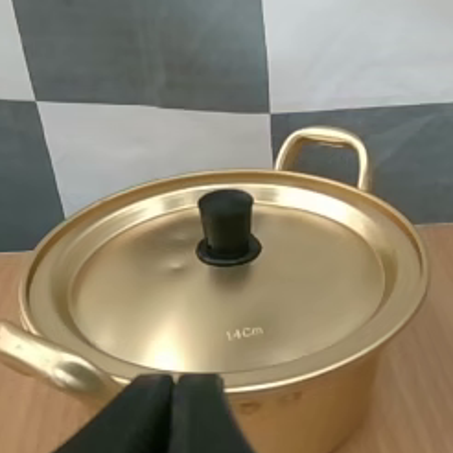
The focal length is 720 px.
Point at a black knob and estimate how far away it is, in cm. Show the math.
Pixel: (225, 209)
Edges: (223, 191), (230, 264)
Span in the image = √((230 − 223)² + (264 − 191)²) = 73 px
Actual span ≈ 3.1 cm
Depth = focal length × actual span ÷ span in the image = 720 × 3.1 ÷ 73 = 30.6 cm
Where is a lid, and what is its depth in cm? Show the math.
Pixel: (262, 278)
Edges: (24, 286), (425, 274)
Span in the image = √((425 − 24)² + (286 − 274)²) = 401 px
Actual span ≈ 16.6 cm
Depth = focal length × actual span ÷ span in the image = 720 × 16.6 ÷ 401 = 29.8 cm
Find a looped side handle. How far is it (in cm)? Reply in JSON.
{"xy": [310, 135], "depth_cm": 37.7}
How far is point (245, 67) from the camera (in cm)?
43.8
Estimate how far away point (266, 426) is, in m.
0.26
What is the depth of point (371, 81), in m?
0.44
